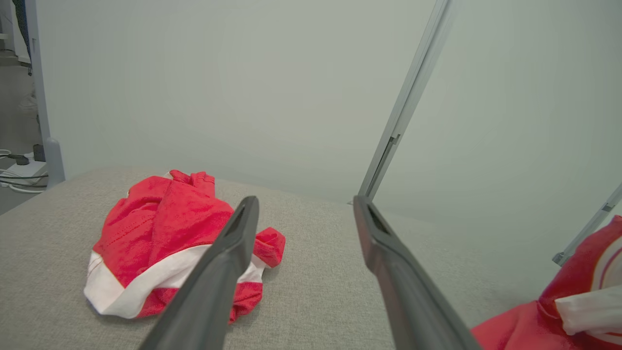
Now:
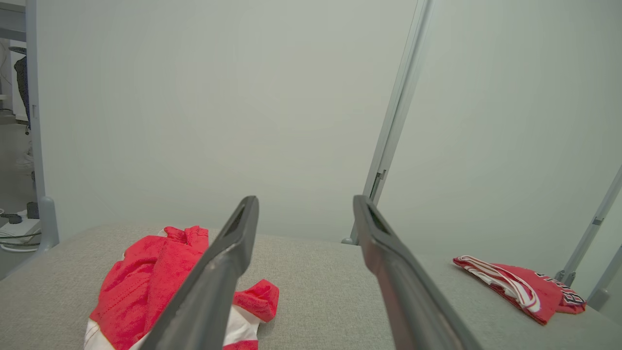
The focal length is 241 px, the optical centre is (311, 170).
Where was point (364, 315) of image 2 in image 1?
[367, 271]
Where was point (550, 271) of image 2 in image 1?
[548, 251]
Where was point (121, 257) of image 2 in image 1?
[125, 195]
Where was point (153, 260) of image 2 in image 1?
[158, 200]
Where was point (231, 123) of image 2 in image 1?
[241, 72]
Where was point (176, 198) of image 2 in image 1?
[182, 148]
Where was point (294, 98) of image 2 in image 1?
[309, 49]
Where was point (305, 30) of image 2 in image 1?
out of view
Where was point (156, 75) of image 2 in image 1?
[162, 12]
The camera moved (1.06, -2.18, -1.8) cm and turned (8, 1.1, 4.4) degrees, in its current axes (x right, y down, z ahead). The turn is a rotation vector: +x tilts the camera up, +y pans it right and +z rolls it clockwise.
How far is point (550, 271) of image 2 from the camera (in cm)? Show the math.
In image 1: (548, 251)
Lens distortion: too large to triangulate
Estimated depth ≈ 95.3 cm
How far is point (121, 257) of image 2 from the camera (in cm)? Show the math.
In image 1: (125, 195)
Lens distortion: small
Corrected for the turn = (125, 195) rotated by (-8, -1.1, -4.4) degrees = (116, 246)
Shift in y = 246 - 257 = -11 px
Pixels from centre = 246 - 170 = 76 px
Depth = (focal length * move down - pixels from centre * move ahead) / shift = (241 * (-2.18) - 76 * (-1.8)) / (-11) = (-525.38 - (-136.8)) / (-11) = -388.58 / (-11) = 35.3 cm
